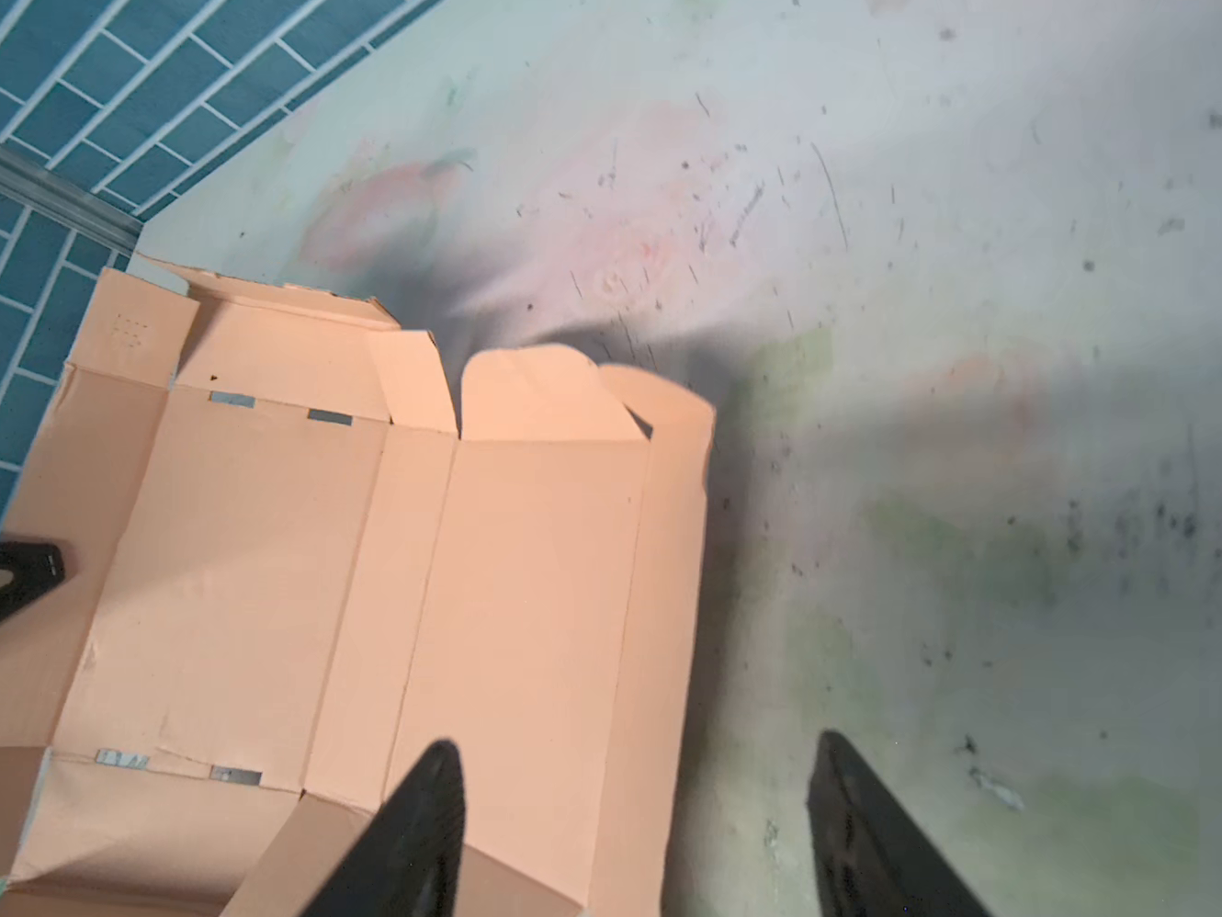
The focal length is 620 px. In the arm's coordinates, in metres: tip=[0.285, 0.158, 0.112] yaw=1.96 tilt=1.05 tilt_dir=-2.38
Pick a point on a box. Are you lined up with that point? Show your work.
Box: pixel (350, 583)
Spot straight below the gripper: (825, 760)
Error right in the picture ≈ -0.195 m
Error up in the picture ≈ 0.066 m
Picture right, in the arm's axes = (cos(yaw), sin(yaw)) = (cos(1.96), sin(1.96)) = (-0.379, 0.925)
Picture up, in the arm's axes = (-sin(yaw), cos(yaw)) = (-0.925, -0.379)
Move = error right · picture right + error up · picture up = -0.195 · (-0.379, 0.925) + 0.066 · (-0.925, -0.379) = (0.013, -0.205) m
New position = tip + move = (0.285, 0.158) + (0.013, -0.205) = (0.298, -0.047) m
Length of the move = √(0.013² + (-0.205)²) = 0.205 m
Lined up (within 0.02 m)? 0.205 ≥ 0.02, so no
